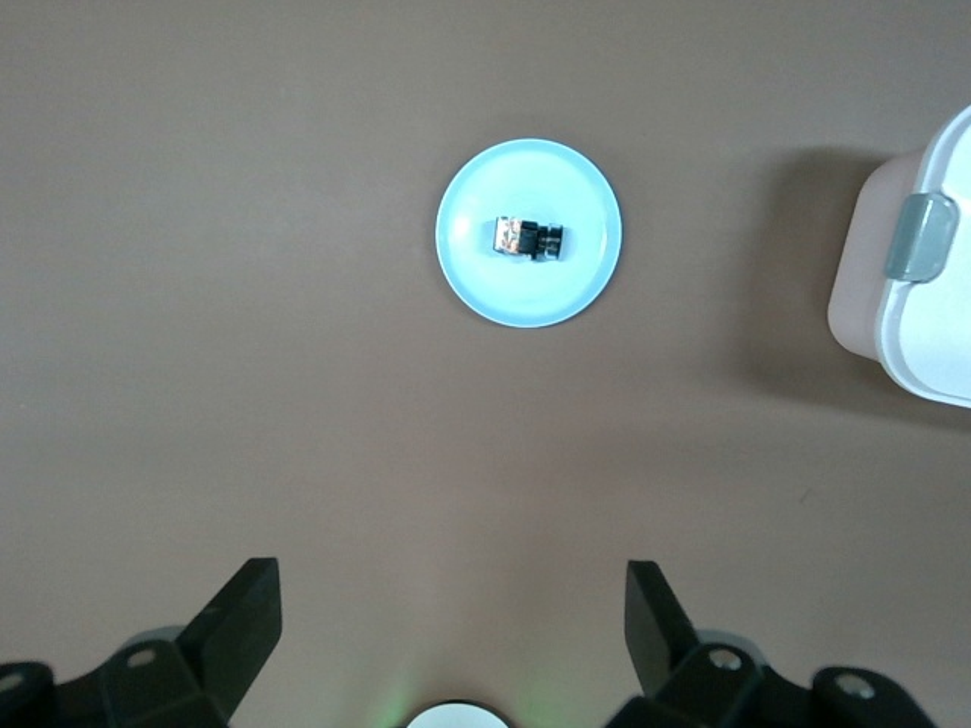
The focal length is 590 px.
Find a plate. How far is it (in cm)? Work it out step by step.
Pixel: (463, 279)
Edges: (528, 138), (528, 328)
Span in pixels = 328 - 138 = 190 px
Actual span ≈ 18.7 cm
Distance = focal length · actual span / span in pixels = 590 · 18.7 / 190 = 58.1 cm
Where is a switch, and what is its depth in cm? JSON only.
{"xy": [527, 237], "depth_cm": 57.6}
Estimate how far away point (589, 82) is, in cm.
58.1
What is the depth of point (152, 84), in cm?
60.0
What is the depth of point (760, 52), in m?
0.568
